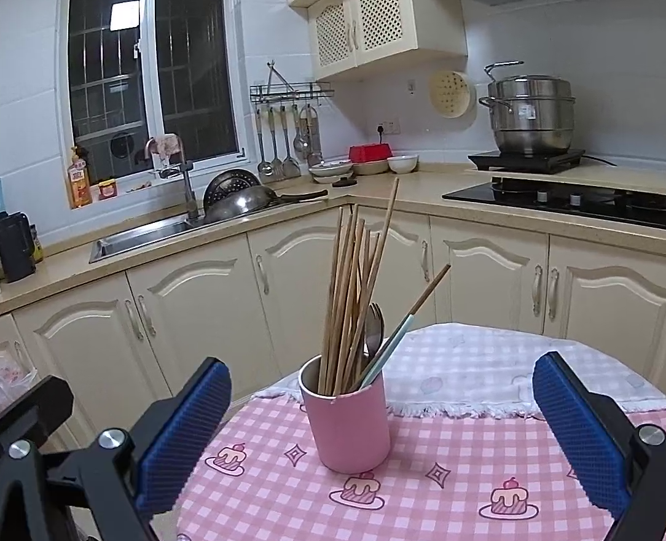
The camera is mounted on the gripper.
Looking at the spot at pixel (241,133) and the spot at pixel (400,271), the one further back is the spot at pixel (241,133).
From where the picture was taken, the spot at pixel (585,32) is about 0.923 meters away.
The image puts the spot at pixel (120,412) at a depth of 1.108 meters.
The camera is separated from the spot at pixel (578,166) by 0.995 meters.
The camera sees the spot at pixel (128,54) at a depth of 1.388 meters.
